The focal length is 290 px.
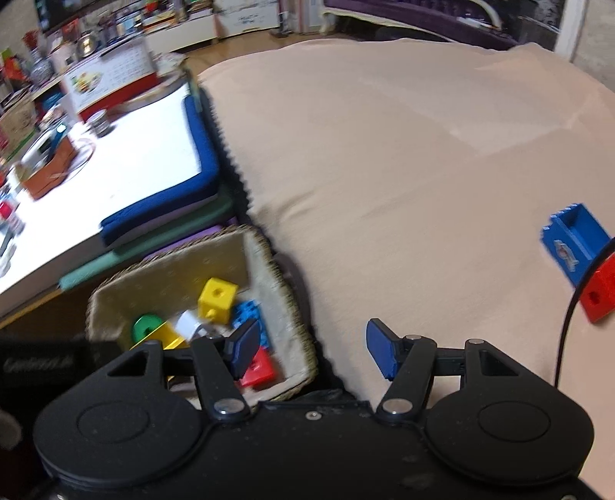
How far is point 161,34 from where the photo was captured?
154.7 cm

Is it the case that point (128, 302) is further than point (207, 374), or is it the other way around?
point (128, 302)

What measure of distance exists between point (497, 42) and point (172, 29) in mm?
2295

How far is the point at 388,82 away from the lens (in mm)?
400

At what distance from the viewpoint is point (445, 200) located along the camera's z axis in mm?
238

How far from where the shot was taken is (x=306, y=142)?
307 mm

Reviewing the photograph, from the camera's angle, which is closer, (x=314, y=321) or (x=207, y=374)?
(x=207, y=374)

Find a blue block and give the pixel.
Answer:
(572,240)

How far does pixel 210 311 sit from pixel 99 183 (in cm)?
37.2

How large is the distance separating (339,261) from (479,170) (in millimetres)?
181

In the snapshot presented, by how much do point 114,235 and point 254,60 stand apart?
444 mm

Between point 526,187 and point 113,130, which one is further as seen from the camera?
point 113,130

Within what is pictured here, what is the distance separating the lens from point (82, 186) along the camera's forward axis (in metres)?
0.426

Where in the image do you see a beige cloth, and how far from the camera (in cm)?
(404, 173), 26.1 cm

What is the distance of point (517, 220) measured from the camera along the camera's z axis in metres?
0.217

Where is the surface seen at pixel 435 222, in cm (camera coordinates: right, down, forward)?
(10.1, -2.8, 22.7)

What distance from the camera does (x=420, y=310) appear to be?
19.5cm

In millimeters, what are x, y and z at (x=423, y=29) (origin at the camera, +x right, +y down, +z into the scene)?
(595, -1239, 1129)

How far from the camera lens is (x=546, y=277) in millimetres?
184

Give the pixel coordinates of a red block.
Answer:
[599,296]
